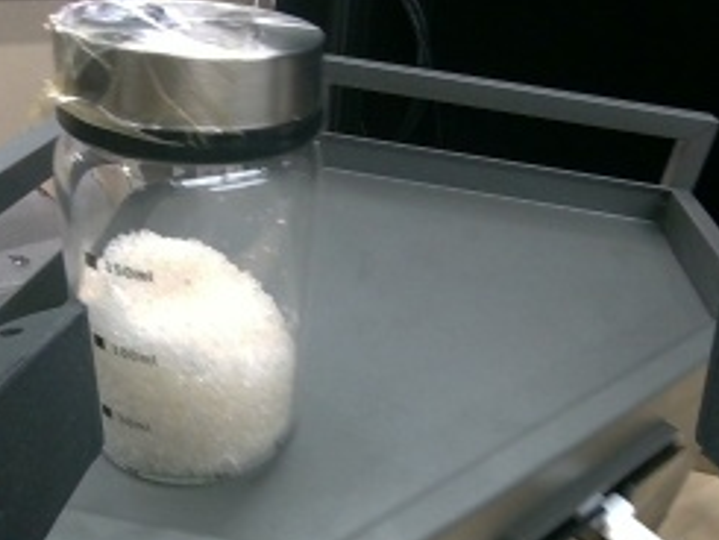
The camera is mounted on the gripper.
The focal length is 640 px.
Question: Distance of pixel 509,500 from the lens?
[A] 17 cm [B] 24 cm
Answer: A

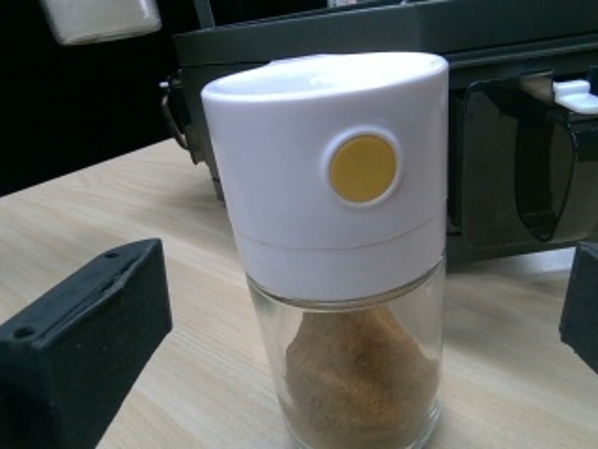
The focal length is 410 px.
Question: Distance of pixel 492,371 from the lens?
[A] 16 cm [B] 75 cm [C] 35 cm [D] 163 cm
Answer: A

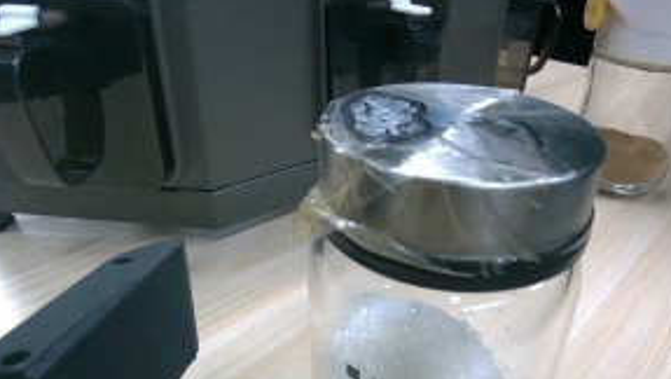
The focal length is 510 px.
Question: Distance of pixel 302,45 from the lens?
[A] 38 cm [B] 23 cm
Answer: B

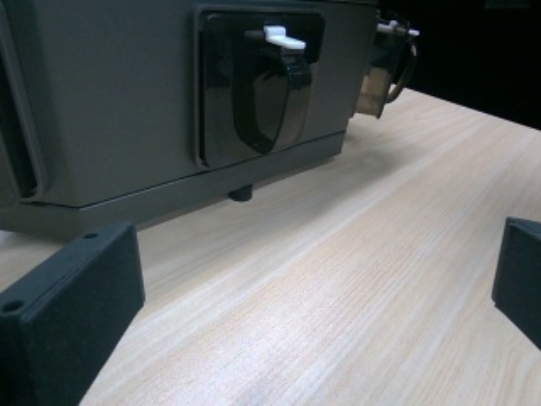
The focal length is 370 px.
Question: Distance of pixel 513,305 from the lens?
[A] 9 cm [B] 4 cm
Answer: A

